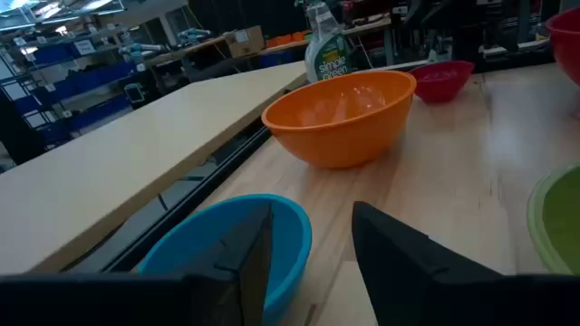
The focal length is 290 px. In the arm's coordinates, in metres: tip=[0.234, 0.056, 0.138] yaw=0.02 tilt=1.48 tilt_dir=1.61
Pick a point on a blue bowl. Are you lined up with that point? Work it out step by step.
Blue bowl: pixel (286, 237)
Where the gripper would land if lowered straight down: below the image
Offset right in the image ≈ -0.043 m
Offset up in the image ≈ 0.129 m
Image right, in the arm's axes = (cos(yaw), sin(yaw)) = (cos(0.02), sin(0.02)) = (1.000, 0.020)
Image up, in the arm's axes = (-sin(yaw), cos(yaw)) = (-0.020, 1.000)
Move = offset right × image right + offset up × image up = -0.043 × (1.000, 0.020) + 0.129 × (-0.020, 1.000) = (-0.046, 0.128) m
Goal = tip + move = (0.234, 0.056) + (-0.046, 0.128) = (0.188, 0.184) m
Distance to move = √((-0.046)² + 0.128²) = 0.136 m
Lined up (within 0.02 m)? 0.136 ≥ 0.02, so no
